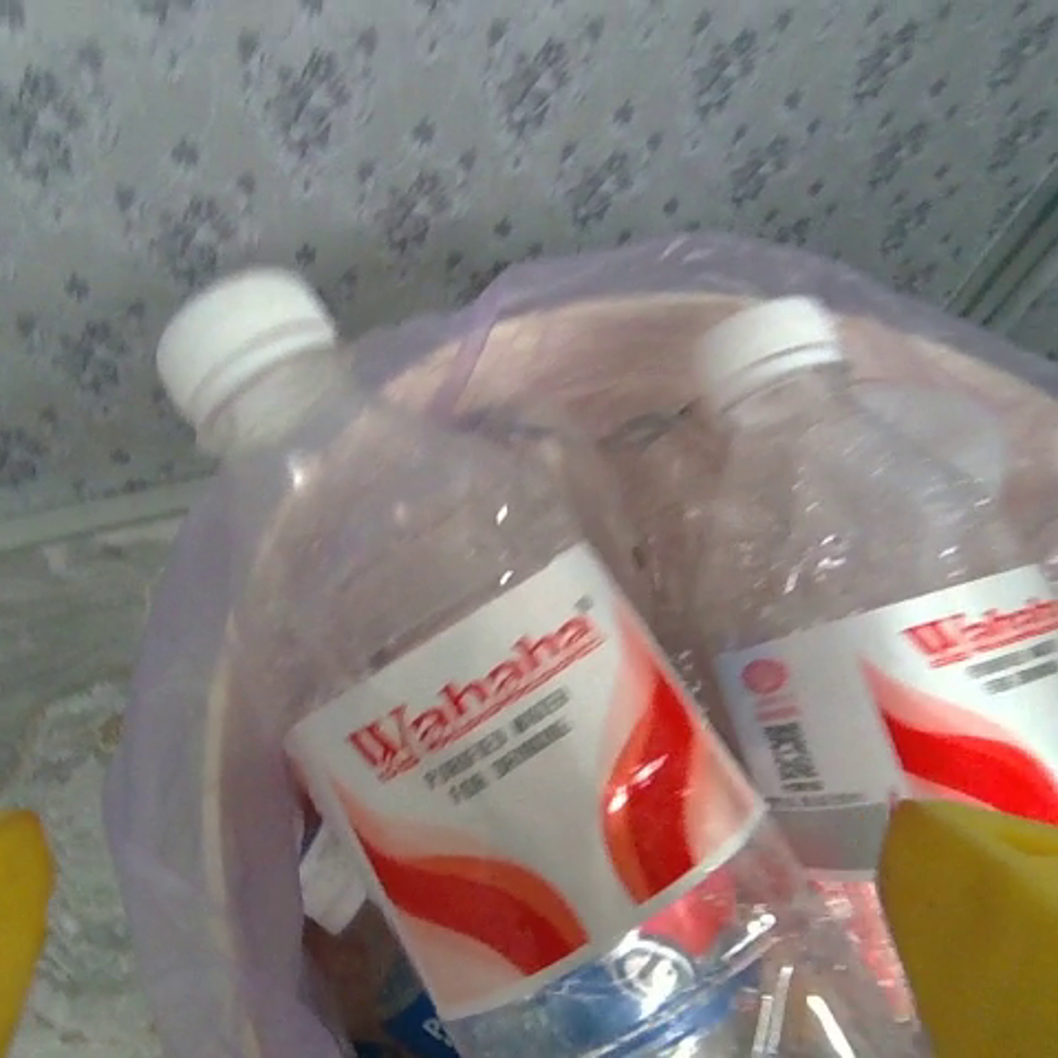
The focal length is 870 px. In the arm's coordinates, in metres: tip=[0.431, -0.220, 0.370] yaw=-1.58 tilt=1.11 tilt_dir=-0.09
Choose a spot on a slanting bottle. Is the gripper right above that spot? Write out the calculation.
Slanting bottle: pixel (527, 787)
Going straight down, the gripper lands at: (413, 945)
Gap right in the picture ≈ 0.013 m
Gap up in the picture ≈ 0.017 m
Picture right, in the arm's axes = (cos(yaw), sin(yaw)) = (cos(-1.58), sin(-1.58)) = (-0.009, -1.000)
Picture up, in the arm's axes = (-sin(yaw), cos(yaw)) = (1.000, -0.009)
Move = gap right × picture right + gap up × picture up = 0.013 × (-0.009, -1.000) + 0.017 × (1.000, -0.009) = (0.017, -0.013) m
Goal = tip + move = (0.431, -0.220) + (0.017, -0.013) = (0.448, -0.233) m
Length of the move = √(0.017² + (-0.013)²) = 0.021 m
Lined up (within 0.02 m)? 0.021 ≥ 0.02, so no
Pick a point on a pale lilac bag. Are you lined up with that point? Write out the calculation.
Pale lilac bag: pixel (585, 336)
Going straight down, the gripper lands at: (413, 945)
Gap right in the picture ≈ 0.040 m
Gap up in the picture ≈ 0.142 m
Picture right, in the arm's axes = (cos(yaw), sin(yaw)) = (cos(-1.58), sin(-1.58)) = (-0.009, -1.000)
Picture up, in the arm's axes = (-sin(yaw), cos(yaw)) = (1.000, -0.009)
Move = gap right × picture right + gap up × picture up = 0.040 × (-0.009, -1.000) + 0.142 × (1.000, -0.009) = (0.142, -0.041) m
Goal = tip + move = (0.431, -0.220) + (0.142, -0.041) = (0.573, -0.261) m
Length of the move = √(0.142² + (-0.041)²) = 0.148 m
Lined up (within 0.02 m)? 0.148 ≥ 0.02, so no
